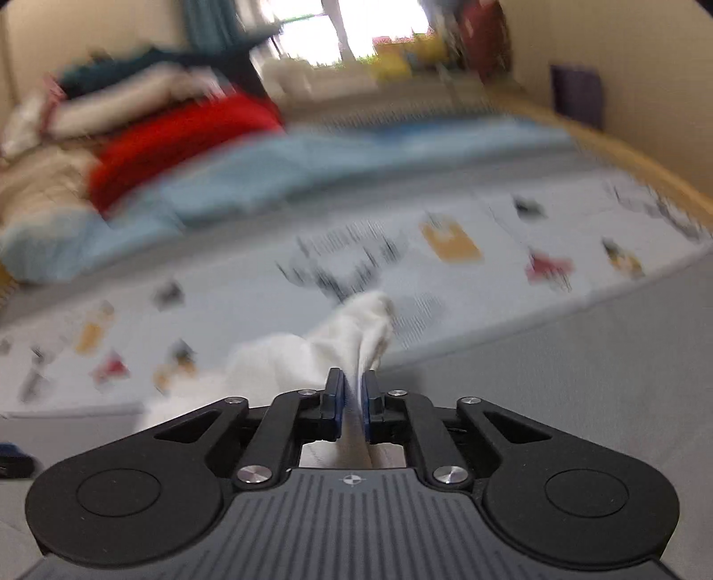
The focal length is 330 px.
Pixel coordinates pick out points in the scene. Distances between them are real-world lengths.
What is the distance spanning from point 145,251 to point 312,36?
5.902 feet

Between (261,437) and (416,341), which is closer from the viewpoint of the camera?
(261,437)

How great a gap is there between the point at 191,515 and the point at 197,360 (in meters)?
0.361

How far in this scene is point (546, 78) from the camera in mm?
965

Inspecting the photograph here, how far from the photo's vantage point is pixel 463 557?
0.120 ft

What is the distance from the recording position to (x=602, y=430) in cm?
20.6

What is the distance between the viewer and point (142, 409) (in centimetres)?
31.8

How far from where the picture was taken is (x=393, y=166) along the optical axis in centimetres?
67.8

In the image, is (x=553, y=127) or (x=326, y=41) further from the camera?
(x=326, y=41)

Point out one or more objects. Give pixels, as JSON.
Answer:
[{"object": "white garment", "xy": [356, 330]}]

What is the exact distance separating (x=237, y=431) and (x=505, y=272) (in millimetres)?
374

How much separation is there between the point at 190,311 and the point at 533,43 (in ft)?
4.951

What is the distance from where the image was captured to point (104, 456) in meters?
0.051

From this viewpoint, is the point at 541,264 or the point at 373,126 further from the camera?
the point at 373,126

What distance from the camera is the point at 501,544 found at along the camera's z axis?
0.124 feet

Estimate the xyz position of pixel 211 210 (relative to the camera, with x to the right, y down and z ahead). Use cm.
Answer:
(-32.5, -20.3, 69.2)

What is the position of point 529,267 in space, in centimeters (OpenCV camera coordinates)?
(21.9, -4.1, 37.6)

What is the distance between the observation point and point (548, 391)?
0.251 metres
